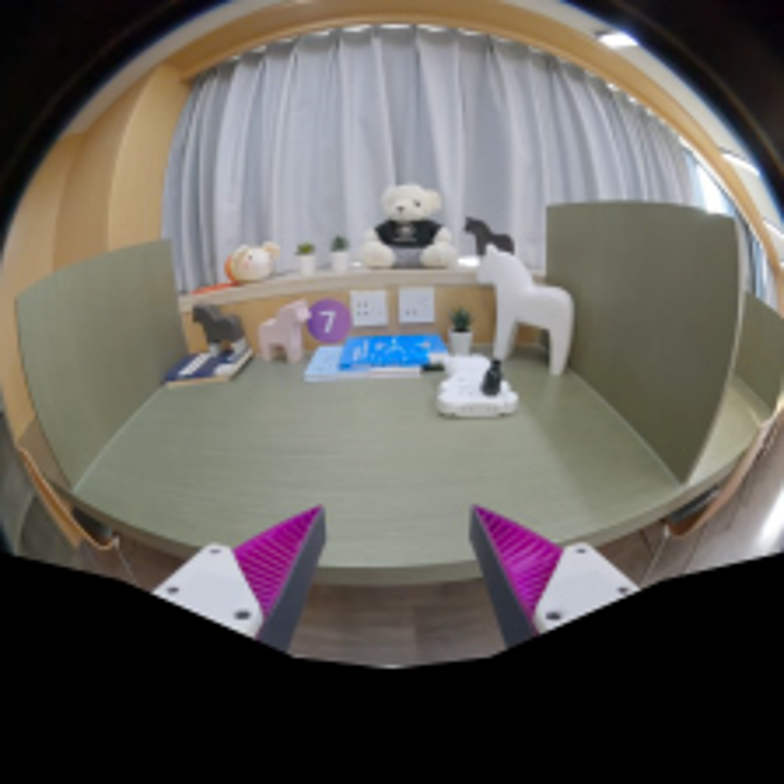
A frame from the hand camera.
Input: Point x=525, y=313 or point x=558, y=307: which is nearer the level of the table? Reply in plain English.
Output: Point x=525, y=313 is lower.
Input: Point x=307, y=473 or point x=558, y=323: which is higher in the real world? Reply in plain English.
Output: It's point x=558, y=323.
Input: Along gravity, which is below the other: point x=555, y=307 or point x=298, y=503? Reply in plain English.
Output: Point x=298, y=503 is lower.
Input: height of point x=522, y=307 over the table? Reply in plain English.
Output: It's 13cm up.
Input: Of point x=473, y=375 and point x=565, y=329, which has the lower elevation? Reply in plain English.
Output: Point x=473, y=375 is lower.
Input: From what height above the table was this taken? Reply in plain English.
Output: The camera is at 28cm.
